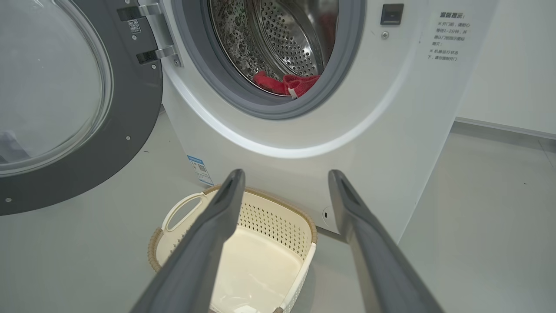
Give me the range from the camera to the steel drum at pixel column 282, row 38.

About 0.657 metres

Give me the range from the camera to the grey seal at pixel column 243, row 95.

About 0.411 metres

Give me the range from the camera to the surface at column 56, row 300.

About 0.439 metres

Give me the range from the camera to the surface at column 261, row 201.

About 0.454 metres

